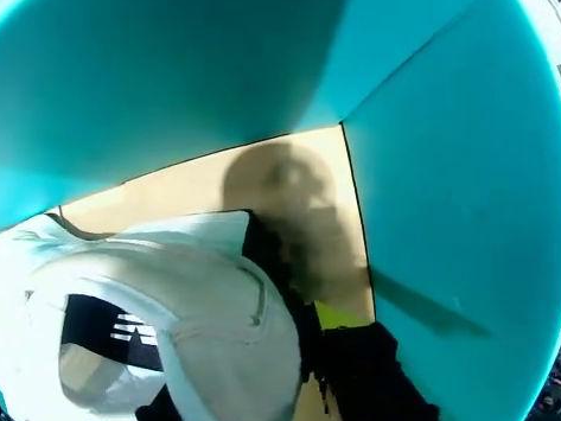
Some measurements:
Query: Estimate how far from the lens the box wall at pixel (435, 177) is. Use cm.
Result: Around 7.9 cm.
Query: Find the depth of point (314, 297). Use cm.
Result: Around 15.7 cm.
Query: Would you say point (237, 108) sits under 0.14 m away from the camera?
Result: Yes.
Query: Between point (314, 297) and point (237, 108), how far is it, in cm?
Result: Around 12.3 cm.
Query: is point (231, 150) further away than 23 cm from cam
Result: No.
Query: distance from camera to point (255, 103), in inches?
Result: Around 3.5 in.
